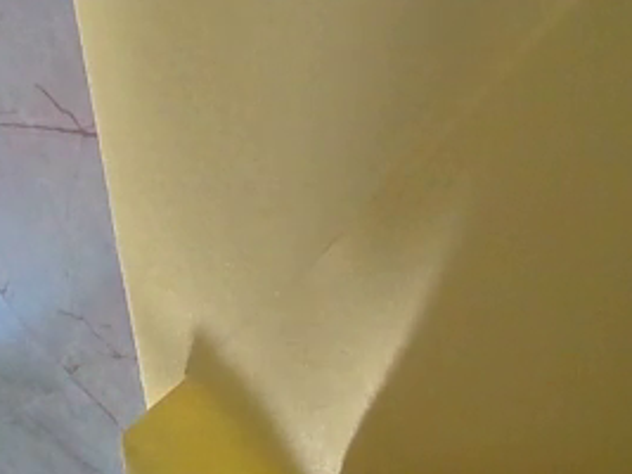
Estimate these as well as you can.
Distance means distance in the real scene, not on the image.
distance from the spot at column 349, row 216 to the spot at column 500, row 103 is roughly 1.8 centimeters
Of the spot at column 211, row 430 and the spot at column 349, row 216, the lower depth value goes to the spot at column 349, row 216.
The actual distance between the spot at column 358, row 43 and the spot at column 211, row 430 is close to 5.1 centimeters.
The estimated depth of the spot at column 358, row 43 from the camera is 6.6 centimeters.
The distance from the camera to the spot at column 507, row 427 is 7.2 centimeters.
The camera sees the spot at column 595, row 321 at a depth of 6.3 centimeters.
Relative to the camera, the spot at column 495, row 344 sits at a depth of 7.0 centimeters.
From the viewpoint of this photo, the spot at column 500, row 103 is 6.1 centimeters away.
